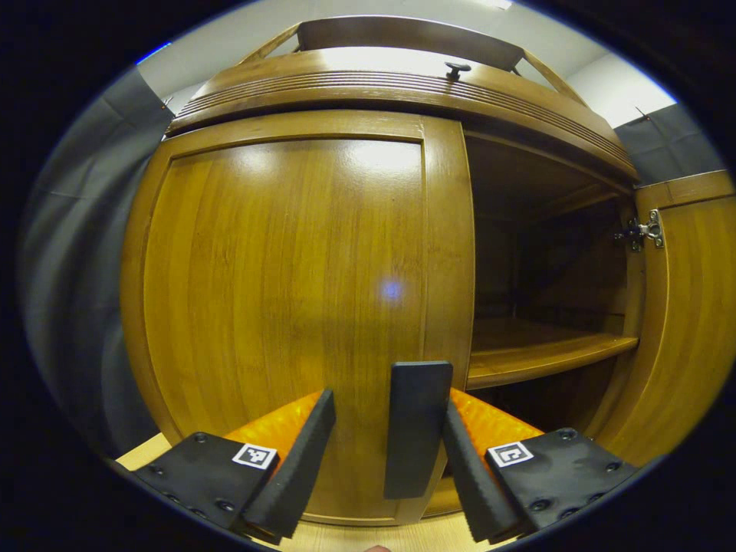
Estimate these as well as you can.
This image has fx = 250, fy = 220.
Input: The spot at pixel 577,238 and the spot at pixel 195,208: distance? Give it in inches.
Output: roughly 20.1 inches
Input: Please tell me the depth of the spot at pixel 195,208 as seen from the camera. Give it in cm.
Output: 14.0 centimeters.
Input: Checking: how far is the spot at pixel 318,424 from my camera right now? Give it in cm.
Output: Roughly 10.6 centimeters from the viewpoint.
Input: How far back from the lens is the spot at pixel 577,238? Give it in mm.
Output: That's 302 millimeters.
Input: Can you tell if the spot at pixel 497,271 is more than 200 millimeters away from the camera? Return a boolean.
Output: true
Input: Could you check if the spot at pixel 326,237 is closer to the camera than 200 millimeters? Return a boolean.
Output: true
